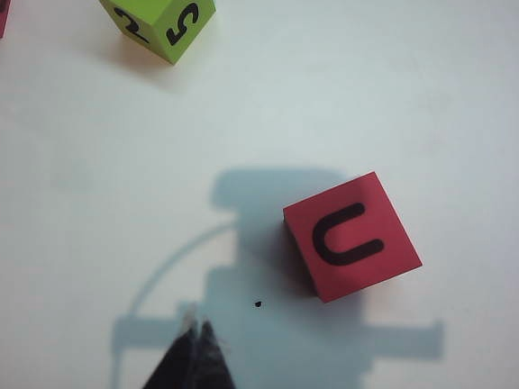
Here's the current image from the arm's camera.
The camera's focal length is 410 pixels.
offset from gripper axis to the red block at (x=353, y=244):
64 millimeters right / 52 millimeters down.
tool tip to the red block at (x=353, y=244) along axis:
90 millimeters.
